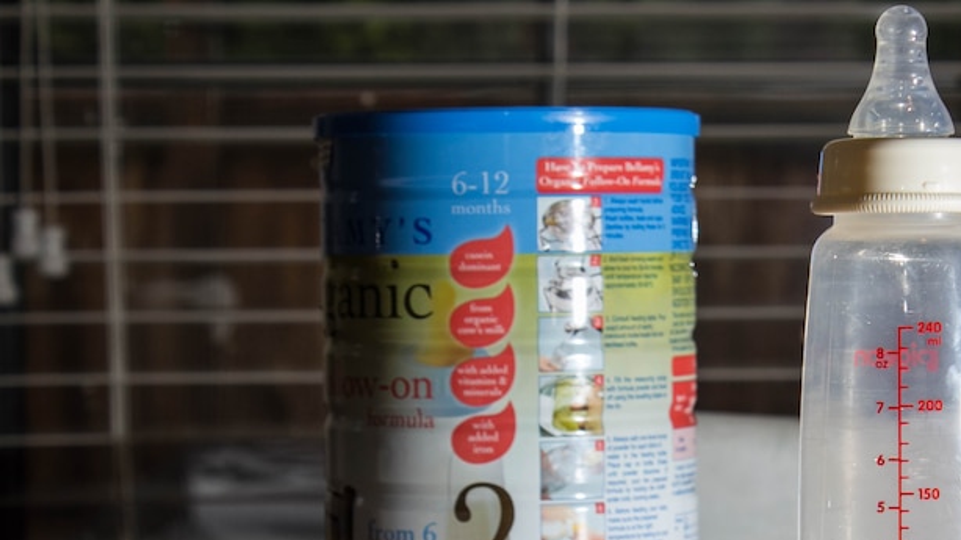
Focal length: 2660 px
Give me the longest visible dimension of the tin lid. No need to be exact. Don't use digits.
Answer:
Thirteen centimetres.
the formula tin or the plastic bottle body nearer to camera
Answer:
The plastic bottle body.
